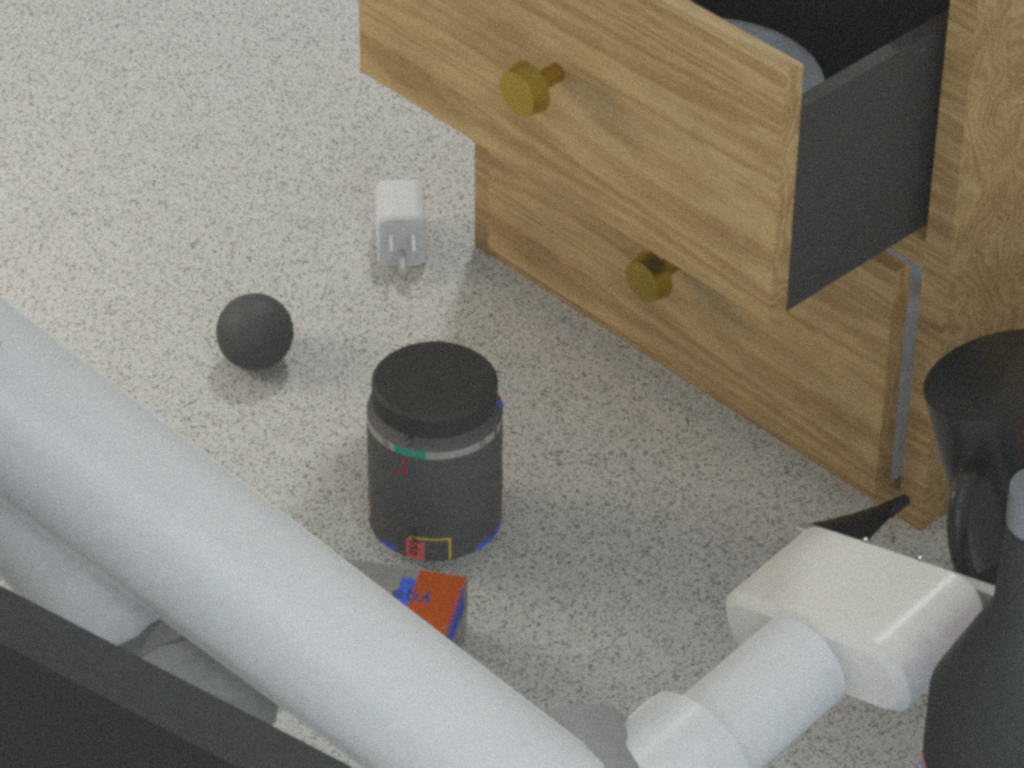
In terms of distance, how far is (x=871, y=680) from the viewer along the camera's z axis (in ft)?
5.320

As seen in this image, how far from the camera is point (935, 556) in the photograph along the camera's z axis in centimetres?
187.9

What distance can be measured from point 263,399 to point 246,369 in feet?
0.068

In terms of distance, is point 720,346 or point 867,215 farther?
point 720,346

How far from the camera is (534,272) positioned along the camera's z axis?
202.9 centimetres

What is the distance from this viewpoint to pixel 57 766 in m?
1.147

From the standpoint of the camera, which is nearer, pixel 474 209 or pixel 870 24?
pixel 870 24

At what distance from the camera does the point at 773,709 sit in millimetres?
1607

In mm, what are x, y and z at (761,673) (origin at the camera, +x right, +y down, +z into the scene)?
(111, 129, 1612)

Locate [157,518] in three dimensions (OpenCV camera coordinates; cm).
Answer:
(-14.0, 5.3, 143.4)

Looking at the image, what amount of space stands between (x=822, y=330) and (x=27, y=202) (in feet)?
1.687

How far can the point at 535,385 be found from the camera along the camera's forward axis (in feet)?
6.511

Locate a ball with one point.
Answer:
(254, 331)

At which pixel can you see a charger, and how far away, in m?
[400, 223], 2.045 m

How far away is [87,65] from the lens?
222.1 cm

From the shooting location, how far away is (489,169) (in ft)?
6.616

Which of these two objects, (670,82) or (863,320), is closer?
(670,82)

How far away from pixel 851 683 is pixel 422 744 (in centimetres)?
23.3

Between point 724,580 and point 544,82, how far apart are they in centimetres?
28.8
